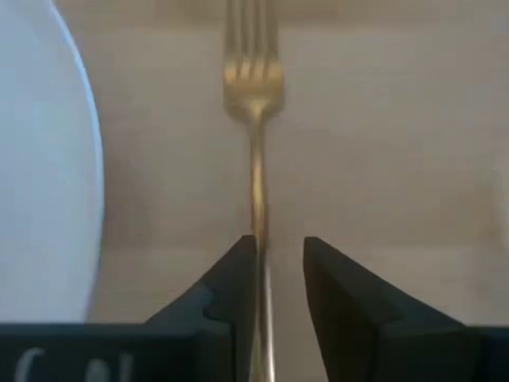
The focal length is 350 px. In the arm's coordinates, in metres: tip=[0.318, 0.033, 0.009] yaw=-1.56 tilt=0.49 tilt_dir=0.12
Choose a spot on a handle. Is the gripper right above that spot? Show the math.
Handle: at (261, 213)
Spot straight below the gripper: (282, 246)
Error right in the image ~ -0.009 m
Error up in the image ~ 0.013 m
Image right, in the arm's axes = (cos(yaw), sin(yaw)) = (cos(-1.56), sin(-1.56)) = (0.011, -1.000)
Image up, in the arm's axes = (-sin(yaw), cos(yaw)) = (1.000, 0.011)
Move = error right * image right + error up * image up = -0.009 * (0.011, -1.000) + 0.013 * (1.000, 0.011) = (0.013, 0.009) m
New position = tip + move = (0.318, 0.033) + (0.013, 0.009) = (0.331, 0.042) m
Distance to move = sqrt(0.013**2 + 0.009**2) = 0.016 m
Lined up (within 0.02 m)? 0.016 < 0.02, so yes
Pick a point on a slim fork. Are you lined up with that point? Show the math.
Slim fork: at (253, 74)
Spot straight below the gripper: (282, 246)
Error right in the image ~ -0.011 m
Error up in the image ~ 0.071 m
Image right, in the arm's axes = (cos(yaw), sin(yaw)) = (cos(-1.56), sin(-1.56)) = (0.011, -1.000)
Image up, in the arm's axes = (-sin(yaw), cos(yaw)) = (1.000, 0.011)
Move = error right * image right + error up * image up = -0.011 * (0.011, -1.000) + 0.071 * (1.000, 0.011) = (0.071, 0.012) m
New position = tip + move = (0.318, 0.033) + (0.071, 0.012) = (0.389, 0.045) m
Distance to move = sqrt(0.071**2 + 0.012**2) = 0.072 m
Lined up (within 0.02 m)? 0.072 >= 0.02, so no
